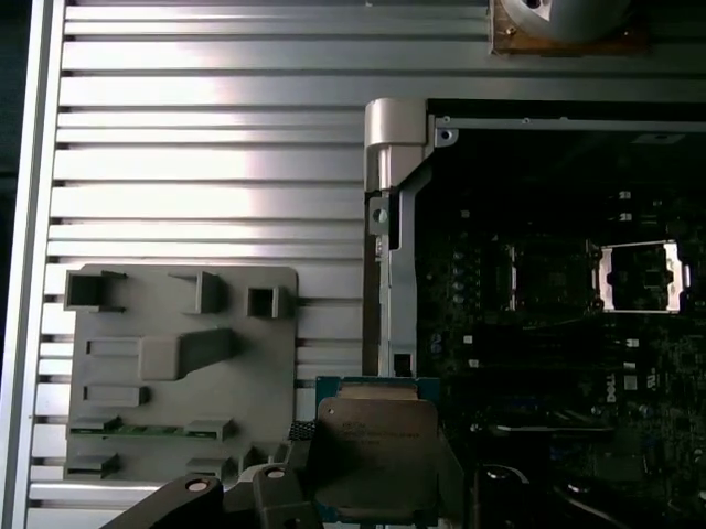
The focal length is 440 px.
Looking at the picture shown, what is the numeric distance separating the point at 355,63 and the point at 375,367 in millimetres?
312

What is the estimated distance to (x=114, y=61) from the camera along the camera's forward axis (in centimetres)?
46.3

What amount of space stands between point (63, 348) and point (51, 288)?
0.063m

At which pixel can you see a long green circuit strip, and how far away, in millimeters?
(148, 431), 406 millimeters

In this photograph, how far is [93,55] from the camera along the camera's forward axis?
46.4 centimetres

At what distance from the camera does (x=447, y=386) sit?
40.2cm

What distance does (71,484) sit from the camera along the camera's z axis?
42.1 centimetres

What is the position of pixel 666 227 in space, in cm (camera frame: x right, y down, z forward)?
(29.7, -3.9, 40.6)

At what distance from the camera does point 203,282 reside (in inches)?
15.62

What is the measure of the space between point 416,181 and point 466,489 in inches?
8.13

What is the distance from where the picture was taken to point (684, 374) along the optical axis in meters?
0.400

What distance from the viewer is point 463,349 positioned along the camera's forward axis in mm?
401

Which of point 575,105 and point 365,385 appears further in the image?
point 575,105

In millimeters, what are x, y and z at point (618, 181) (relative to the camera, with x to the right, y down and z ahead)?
(251, -82, 407)

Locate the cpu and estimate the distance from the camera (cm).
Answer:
(381, 452), 15.2 cm

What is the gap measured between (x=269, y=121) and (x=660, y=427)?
0.476 meters

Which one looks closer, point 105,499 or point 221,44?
point 105,499

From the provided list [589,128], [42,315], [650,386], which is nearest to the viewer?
[589,128]

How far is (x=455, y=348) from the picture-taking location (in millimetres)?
403
